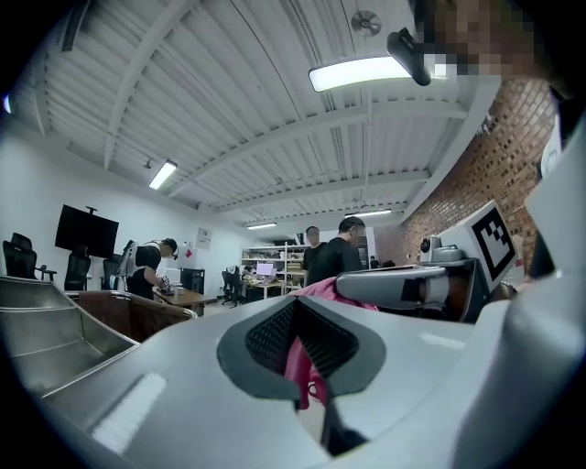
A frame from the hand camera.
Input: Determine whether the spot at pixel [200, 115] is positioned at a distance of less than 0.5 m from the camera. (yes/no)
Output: no
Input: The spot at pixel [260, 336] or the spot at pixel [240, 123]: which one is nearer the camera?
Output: the spot at pixel [260, 336]
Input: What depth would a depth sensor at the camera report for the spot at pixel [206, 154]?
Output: 1.96 m
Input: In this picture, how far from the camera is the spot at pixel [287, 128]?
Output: 1.61 m
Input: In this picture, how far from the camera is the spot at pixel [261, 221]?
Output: 4.38 m
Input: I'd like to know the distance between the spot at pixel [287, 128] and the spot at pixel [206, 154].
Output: 1.43 m
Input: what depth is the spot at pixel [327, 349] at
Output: 0.07 m
